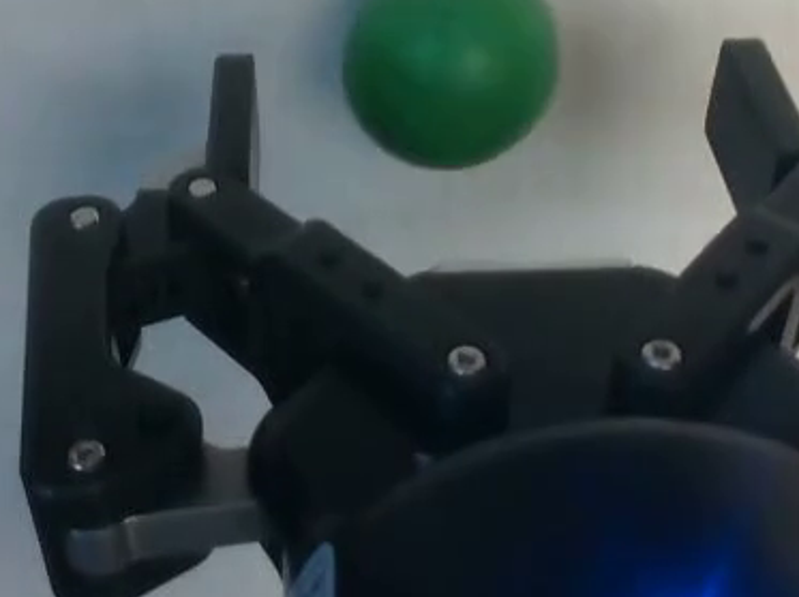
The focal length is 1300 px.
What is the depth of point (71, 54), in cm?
29.5
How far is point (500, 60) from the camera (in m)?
0.24
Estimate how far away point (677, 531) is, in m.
0.11
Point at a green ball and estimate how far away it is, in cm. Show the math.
Position in the image: (450, 50)
Opposite edges: (345, 59), (555, 59)
Span in pixels = 555 - 345 = 210 px
Real span ≈ 4.0 cm
Depth = focal length × real span / span in pixels = 1300 × 4.0 / 210 = 24.8 cm
